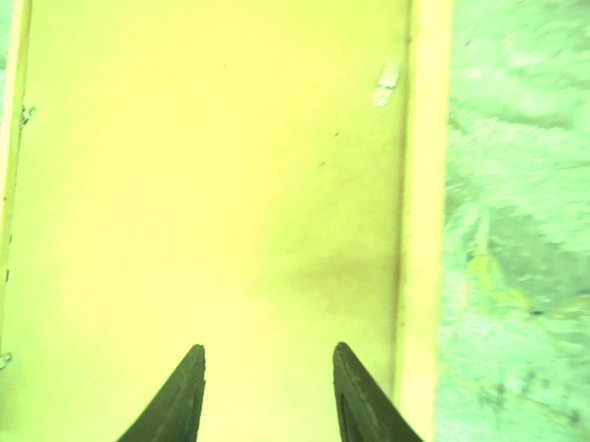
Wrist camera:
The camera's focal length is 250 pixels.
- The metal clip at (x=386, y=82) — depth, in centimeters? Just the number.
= 14.2
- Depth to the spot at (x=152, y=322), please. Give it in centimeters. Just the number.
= 17.0
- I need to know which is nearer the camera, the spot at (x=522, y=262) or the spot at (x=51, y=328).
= spot at (x=522, y=262)
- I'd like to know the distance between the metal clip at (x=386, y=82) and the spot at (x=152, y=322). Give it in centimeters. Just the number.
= 21.1
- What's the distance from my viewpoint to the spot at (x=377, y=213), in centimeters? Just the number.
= 14.3
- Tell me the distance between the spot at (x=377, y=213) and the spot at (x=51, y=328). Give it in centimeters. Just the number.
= 27.3
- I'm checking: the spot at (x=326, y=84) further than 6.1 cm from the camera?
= Yes
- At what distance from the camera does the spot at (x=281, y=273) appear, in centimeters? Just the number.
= 15.2
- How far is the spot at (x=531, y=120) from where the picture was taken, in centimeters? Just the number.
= 13.1
